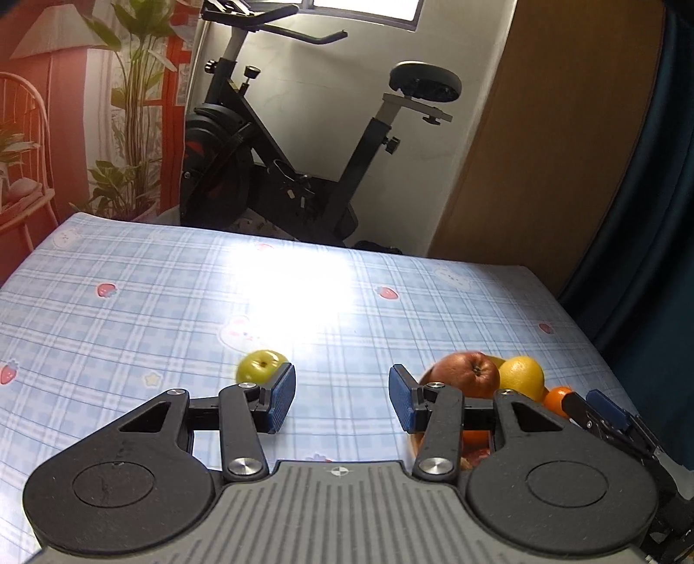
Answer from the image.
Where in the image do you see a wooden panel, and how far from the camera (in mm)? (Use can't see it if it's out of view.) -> column 542, row 151, 472 millimeters
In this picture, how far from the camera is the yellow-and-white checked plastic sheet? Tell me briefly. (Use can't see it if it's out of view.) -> can't see it
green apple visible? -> Yep
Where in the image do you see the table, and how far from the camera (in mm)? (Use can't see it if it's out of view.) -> column 130, row 303, 303 millimeters
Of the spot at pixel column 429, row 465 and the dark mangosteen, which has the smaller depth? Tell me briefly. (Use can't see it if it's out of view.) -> can't see it
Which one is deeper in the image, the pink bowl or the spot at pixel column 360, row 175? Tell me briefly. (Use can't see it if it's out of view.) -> can't see it
